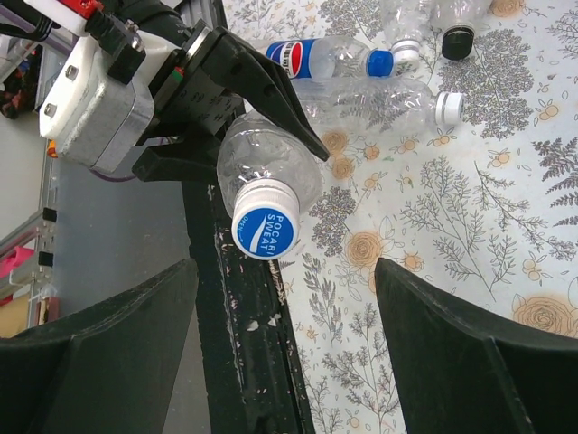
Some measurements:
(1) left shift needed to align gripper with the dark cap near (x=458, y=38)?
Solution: No.
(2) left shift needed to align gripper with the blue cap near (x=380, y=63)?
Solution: No.
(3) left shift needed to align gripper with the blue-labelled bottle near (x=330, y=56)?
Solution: No.
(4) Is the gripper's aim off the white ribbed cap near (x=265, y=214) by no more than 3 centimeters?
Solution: Yes.
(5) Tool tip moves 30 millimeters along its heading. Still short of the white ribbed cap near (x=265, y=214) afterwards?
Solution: No.
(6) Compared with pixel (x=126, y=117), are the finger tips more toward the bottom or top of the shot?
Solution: Bottom.
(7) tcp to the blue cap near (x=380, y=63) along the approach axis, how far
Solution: 31.3 centimeters.
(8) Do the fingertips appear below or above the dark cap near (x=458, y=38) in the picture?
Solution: Below.
